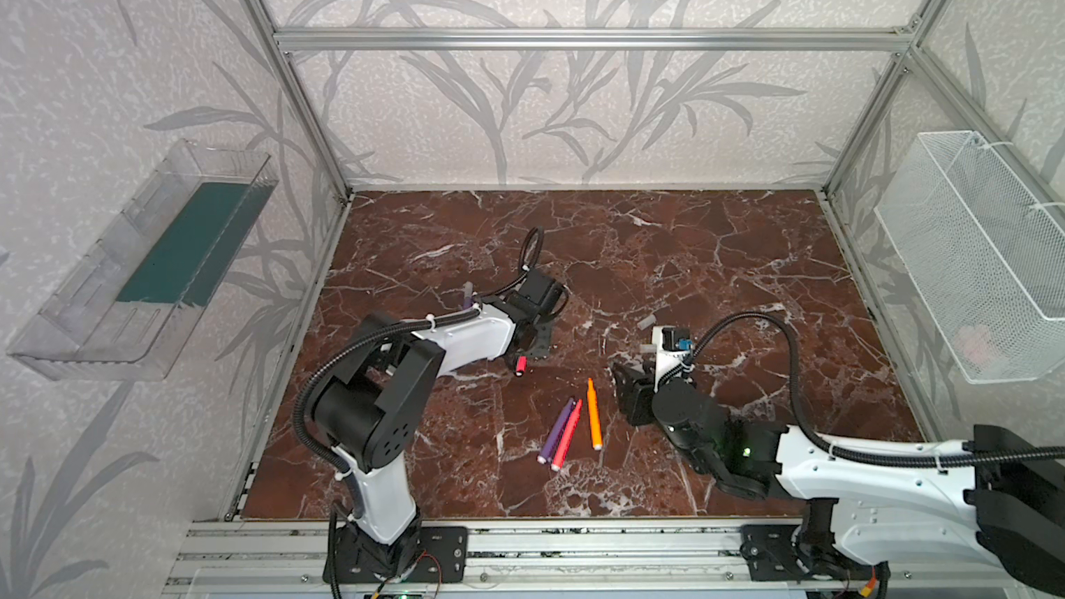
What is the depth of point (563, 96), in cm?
109.4
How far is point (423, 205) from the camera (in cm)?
120.5
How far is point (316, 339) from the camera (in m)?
0.988
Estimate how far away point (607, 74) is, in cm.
105.7
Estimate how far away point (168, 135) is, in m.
0.743
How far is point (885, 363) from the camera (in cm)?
95.8
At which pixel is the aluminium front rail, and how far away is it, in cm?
(501, 555), 76.5 cm
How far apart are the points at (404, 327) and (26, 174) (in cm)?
43.2
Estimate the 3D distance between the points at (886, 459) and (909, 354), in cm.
63.3
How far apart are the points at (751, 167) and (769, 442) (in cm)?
80.1
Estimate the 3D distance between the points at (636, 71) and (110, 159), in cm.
85.6
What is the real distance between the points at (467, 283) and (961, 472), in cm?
82.3
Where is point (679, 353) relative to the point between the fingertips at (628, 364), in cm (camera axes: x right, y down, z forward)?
5.4, -4.4, -11.3
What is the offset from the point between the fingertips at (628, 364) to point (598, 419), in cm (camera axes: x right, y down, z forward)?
-4.3, 11.0, 6.5
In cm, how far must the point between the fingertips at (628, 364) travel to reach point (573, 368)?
16.3
